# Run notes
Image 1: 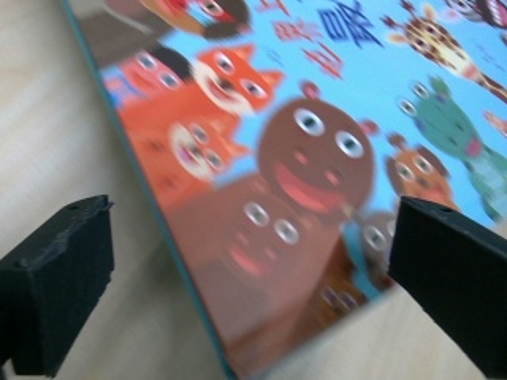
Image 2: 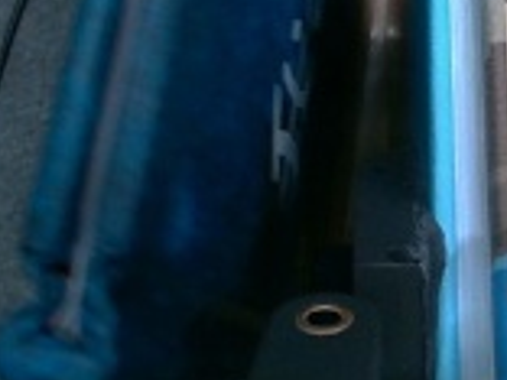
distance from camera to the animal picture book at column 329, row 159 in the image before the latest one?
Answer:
121 millimetres
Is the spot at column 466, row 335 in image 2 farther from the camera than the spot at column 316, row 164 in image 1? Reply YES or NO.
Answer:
NO
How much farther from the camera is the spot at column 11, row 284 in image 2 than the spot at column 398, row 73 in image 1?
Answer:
861 millimetres
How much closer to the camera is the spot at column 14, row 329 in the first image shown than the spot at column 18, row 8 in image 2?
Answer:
1061 millimetres
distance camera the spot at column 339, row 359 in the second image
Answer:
66 millimetres
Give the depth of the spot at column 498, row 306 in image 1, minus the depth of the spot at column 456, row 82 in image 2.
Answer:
-20 millimetres
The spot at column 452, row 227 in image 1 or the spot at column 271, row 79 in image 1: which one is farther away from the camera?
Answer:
The spot at column 271, row 79 in image 1
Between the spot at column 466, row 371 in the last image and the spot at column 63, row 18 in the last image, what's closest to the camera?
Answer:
The spot at column 466, row 371 in the last image
